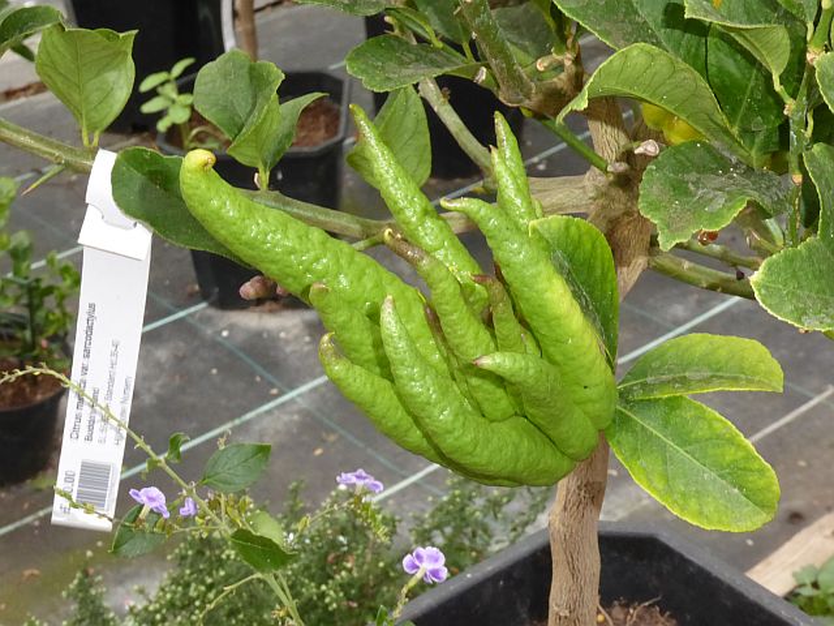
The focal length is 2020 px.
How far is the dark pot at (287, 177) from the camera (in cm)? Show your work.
Edges: (343, 79), (210, 305)
True size ≈ 21.3 cm
Size in the image = √((343 − 210)² + (305 − 79)²) = 262 px
Depth = focal length × true size ÷ size in the image = 2020 × 21.3 ÷ 262 = 164.2 cm
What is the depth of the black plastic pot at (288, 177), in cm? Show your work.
Edges: (338, 76), (211, 306)
True size ≈ 21.3 cm
Size in the image = √((338 − 211)² + (306 − 76)²) = 263 px
Depth = focal length × true size ÷ size in the image = 2020 × 21.3 ÷ 263 = 163.6 cm
